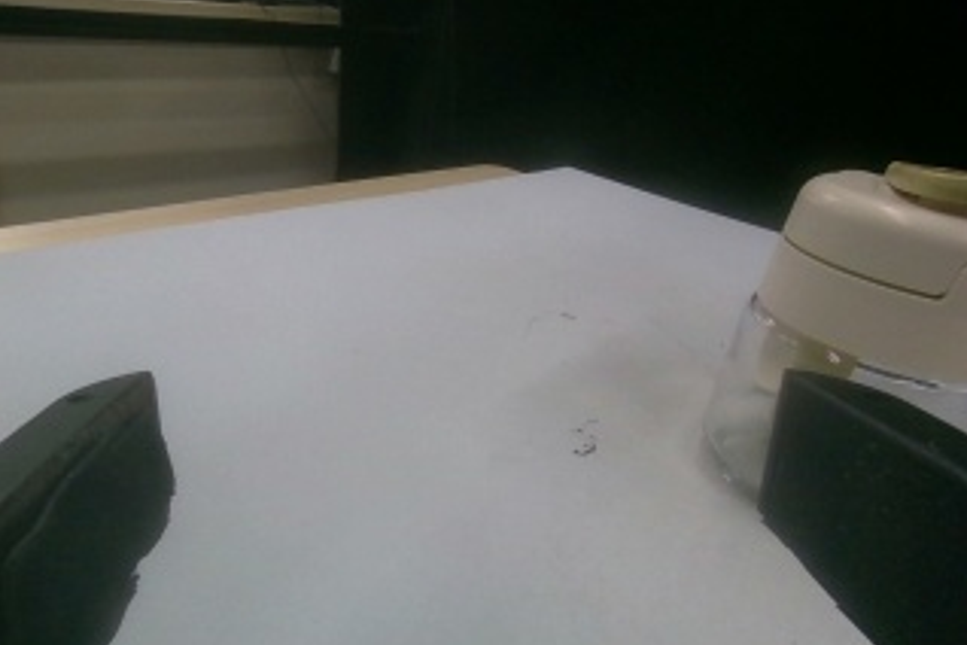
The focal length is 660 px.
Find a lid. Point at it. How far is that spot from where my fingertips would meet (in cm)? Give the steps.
Where the fingertips would meet: pixel (455, 400), depth ≈ 11.4 cm
Lid: pixel (907, 266), depth ≈ 20.3 cm
Ahead = object depth - fingertip depth = 20.3 - 11.4 = 8.9 cm
Right of the fingertips ≈ 14.8 cm
Down from the fingertips ≈ -3.5 cm
Total distance = sqrt(ahead^2 + right^2 + down^2) = sqrt(8.9^2 + 14.8^2 + (-3.5)^2) = 17.6 cm
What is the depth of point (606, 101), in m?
0.926
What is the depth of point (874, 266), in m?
0.208
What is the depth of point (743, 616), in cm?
20.6
